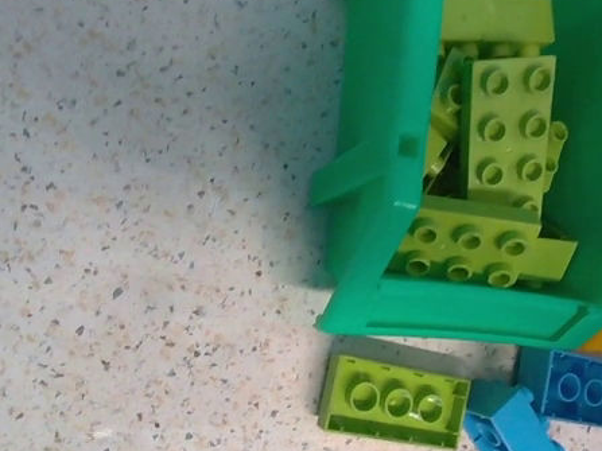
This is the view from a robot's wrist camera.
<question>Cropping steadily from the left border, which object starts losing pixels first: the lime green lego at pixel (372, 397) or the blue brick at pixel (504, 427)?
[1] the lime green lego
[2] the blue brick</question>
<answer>1</answer>
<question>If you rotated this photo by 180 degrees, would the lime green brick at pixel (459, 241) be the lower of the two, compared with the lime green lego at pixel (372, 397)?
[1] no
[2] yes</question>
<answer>2</answer>
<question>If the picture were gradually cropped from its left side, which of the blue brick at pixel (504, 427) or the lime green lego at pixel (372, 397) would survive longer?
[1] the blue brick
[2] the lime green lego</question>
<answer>1</answer>
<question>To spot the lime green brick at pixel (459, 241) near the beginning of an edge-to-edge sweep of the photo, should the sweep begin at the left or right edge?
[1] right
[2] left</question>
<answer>1</answer>
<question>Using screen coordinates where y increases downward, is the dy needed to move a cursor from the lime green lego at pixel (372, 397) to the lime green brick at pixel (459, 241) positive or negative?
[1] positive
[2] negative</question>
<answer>2</answer>
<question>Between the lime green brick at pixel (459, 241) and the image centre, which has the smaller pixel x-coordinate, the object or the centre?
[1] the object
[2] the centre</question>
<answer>2</answer>
